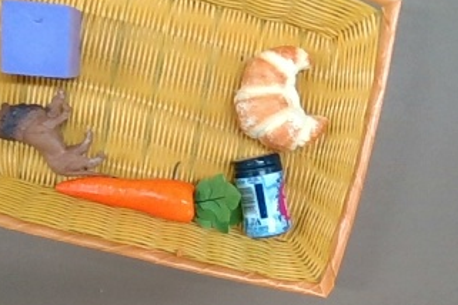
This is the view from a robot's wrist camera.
Measured from the camera, the orange carrot at column 164, row 198 is 54.3 cm away.
The width across the can at column 260, row 174 works out to 4.0 cm.
The physical length of the can at column 260, row 174 comes to roughly 7.7 cm.
